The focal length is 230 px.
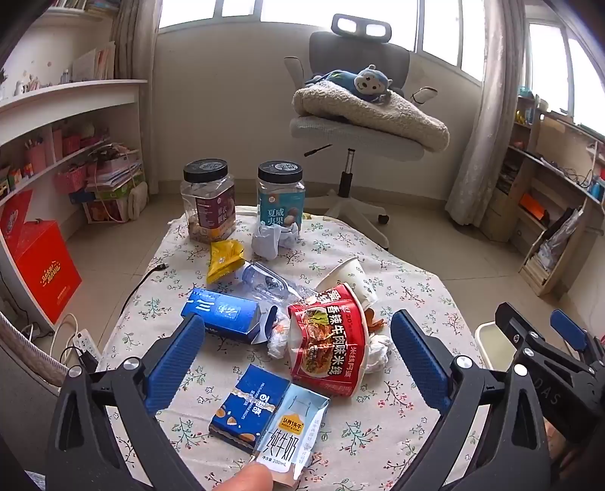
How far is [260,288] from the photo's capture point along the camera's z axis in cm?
35.2

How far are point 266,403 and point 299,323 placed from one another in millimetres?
104

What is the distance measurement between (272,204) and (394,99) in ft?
1.993

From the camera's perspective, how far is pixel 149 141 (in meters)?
1.009

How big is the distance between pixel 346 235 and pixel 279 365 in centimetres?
36.8

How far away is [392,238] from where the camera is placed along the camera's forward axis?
43.72 inches

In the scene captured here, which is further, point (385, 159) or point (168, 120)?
point (385, 159)

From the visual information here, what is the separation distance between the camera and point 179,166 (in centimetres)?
121.4

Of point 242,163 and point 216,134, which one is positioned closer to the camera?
point 216,134

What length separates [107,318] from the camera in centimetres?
55.1

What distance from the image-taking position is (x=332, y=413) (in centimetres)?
23.3

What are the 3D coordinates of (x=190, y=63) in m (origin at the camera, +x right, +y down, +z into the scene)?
(-0.585, -1.023, 0.862)

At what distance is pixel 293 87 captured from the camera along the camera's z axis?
1.040 metres

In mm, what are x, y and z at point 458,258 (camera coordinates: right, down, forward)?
(856, 45, 1032)

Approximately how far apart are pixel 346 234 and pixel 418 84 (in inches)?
49.25

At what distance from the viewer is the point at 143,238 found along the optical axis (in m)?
0.917

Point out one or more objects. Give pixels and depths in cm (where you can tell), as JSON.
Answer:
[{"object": "red noodle cup", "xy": [329, 340], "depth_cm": 25.1}, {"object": "crushed clear bottle", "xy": [269, 283]}, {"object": "floral tablecloth", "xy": [408, 423], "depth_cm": 21.5}, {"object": "milk carton", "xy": [291, 434], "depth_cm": 19.0}, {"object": "red box", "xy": [42, 268]}, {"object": "blue biscuit box", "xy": [246, 408], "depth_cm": 21.5}]

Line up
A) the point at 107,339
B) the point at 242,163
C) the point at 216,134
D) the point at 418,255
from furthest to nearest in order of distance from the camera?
the point at 242,163 → the point at 216,134 → the point at 418,255 → the point at 107,339
